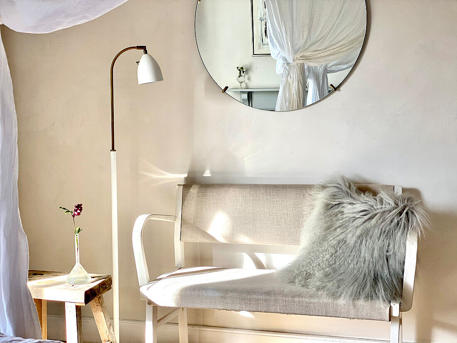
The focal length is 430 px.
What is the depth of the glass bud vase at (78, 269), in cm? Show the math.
Edges: (77, 234), (67, 284)
Real span ≈ 23.9 cm
Span in pixels = √((77 − 67)² + (284 − 234)²) = 51 px
Distance = focal length × real span / span in pixels = 430 × 23.9 / 51 = 201.5 cm
